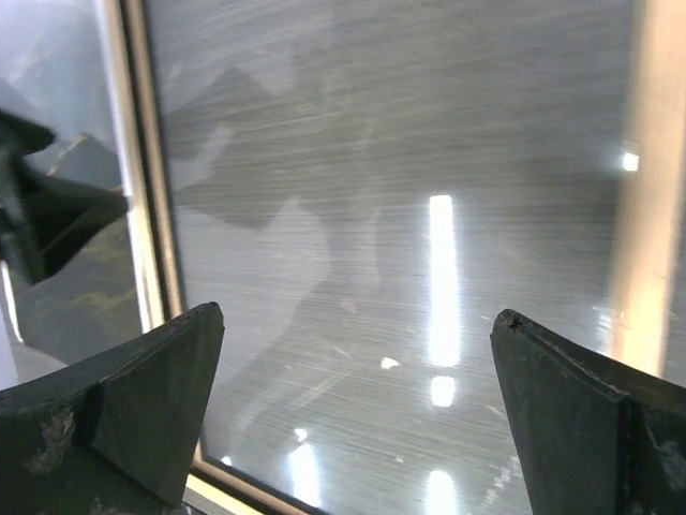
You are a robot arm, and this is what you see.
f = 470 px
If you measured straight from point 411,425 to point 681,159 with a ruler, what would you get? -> about 189 mm
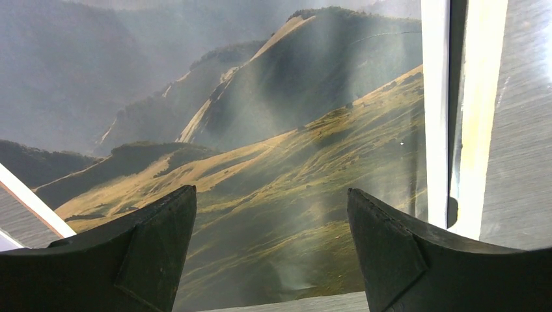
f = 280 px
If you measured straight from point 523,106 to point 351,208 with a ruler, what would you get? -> about 115 mm
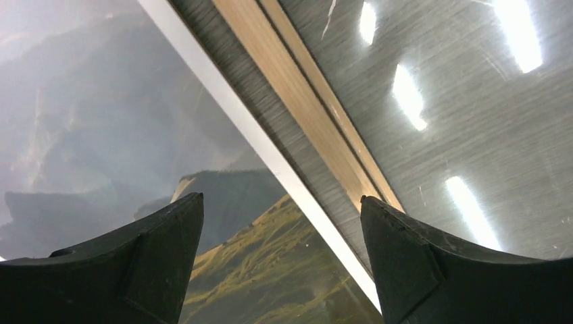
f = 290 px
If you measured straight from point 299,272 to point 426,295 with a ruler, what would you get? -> about 160 mm
